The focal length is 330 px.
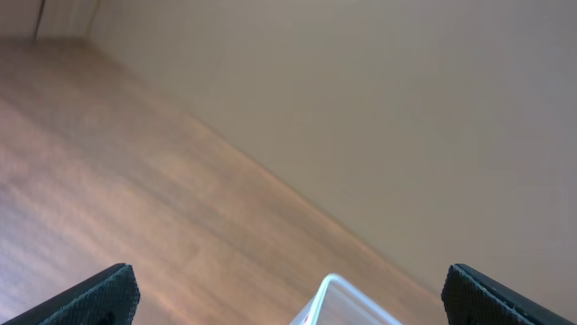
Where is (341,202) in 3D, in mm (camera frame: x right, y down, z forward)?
(110, 83, 681)

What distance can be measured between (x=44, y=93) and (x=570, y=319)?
1.040 metres

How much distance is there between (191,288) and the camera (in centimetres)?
38.4

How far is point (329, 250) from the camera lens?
0.605m

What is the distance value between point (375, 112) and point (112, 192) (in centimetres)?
44.5

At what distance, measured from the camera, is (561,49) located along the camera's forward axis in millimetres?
490

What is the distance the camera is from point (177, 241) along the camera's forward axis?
424 mm

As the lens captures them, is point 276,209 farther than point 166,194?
Yes

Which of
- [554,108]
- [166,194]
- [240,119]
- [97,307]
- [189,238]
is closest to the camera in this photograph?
[97,307]

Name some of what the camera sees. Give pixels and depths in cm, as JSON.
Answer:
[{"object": "container", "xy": [348, 299], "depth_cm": 37.2}]

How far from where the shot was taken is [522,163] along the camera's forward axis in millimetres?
562

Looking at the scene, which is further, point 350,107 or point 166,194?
point 350,107

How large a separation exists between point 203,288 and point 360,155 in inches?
14.96

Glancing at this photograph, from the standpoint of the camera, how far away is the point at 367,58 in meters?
0.569

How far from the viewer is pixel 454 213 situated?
0.625 meters

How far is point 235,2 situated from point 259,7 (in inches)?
1.84

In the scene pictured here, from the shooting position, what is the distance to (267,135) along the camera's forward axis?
671mm

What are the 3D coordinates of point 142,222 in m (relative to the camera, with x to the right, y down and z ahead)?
(-0.186, 0.076, 0.416)
